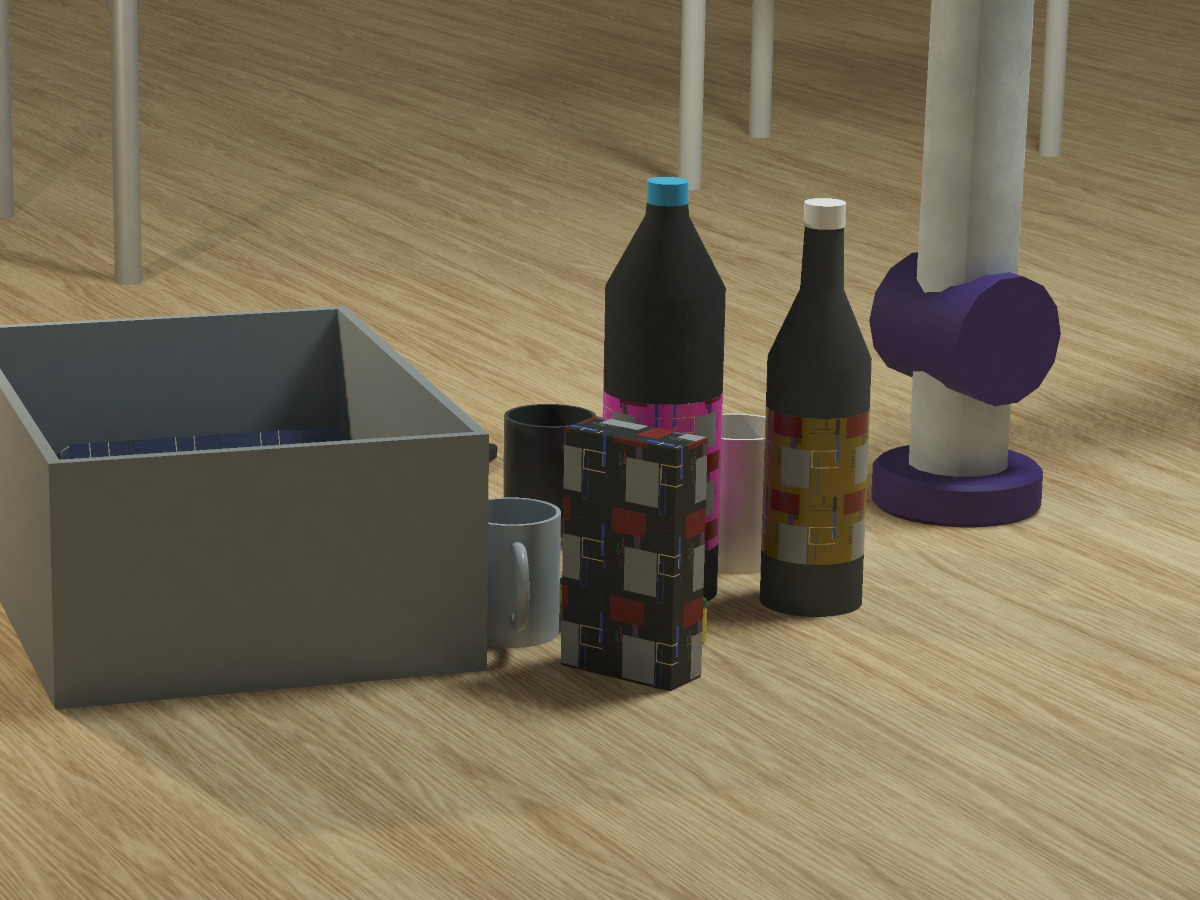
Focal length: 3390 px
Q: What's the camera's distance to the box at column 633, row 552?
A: Roughly 7.6ft.
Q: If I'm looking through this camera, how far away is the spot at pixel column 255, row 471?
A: That's 7.4ft.
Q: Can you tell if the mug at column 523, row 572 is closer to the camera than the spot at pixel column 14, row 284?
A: yes
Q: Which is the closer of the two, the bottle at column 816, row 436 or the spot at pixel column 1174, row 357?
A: That would be the bottle at column 816, row 436.
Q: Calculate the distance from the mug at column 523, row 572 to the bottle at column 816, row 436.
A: About 0.8ft.
